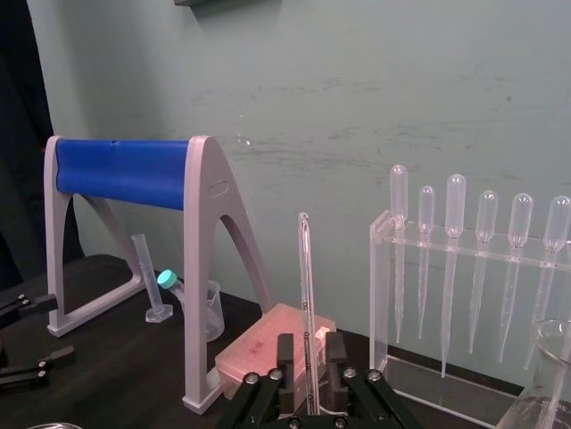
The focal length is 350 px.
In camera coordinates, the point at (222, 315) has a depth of 53.0 centimetres.
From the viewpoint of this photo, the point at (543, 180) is 50.1 centimetres away.
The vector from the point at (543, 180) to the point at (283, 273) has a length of 55.7 centimetres.
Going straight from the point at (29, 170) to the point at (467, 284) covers 94.2 centimetres.
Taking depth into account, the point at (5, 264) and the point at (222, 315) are 69.1 centimetres apart.
